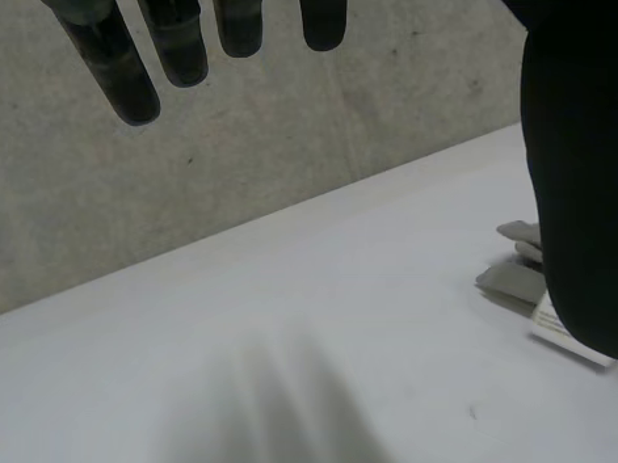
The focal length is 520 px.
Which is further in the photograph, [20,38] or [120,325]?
[20,38]

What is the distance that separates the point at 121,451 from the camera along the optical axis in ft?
0.941

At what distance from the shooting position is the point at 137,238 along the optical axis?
2.200ft

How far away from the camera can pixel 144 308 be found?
502mm

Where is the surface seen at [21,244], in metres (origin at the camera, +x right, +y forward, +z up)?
(-0.343, 0.638, -0.016)

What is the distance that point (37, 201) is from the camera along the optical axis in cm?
63.4

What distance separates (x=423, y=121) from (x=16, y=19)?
1.685 ft

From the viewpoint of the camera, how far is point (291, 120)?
69.1cm

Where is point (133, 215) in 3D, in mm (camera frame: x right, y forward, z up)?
(-220, 664, 19)

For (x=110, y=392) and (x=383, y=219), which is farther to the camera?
(x=383, y=219)

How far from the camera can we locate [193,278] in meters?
0.546

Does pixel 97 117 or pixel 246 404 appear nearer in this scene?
pixel 246 404

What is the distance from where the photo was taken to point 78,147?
0.633m

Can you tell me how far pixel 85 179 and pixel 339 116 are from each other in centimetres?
33.1

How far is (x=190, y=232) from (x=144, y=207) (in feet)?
0.212

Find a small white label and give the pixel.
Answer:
[551, 323]

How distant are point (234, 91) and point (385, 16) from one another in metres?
0.228

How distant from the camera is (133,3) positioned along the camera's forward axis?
0.614m
